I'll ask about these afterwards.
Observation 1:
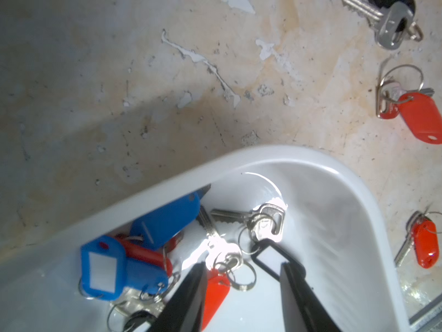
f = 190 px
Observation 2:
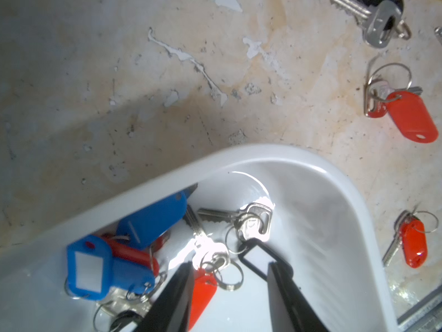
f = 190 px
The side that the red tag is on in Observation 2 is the right.
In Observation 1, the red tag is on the right.
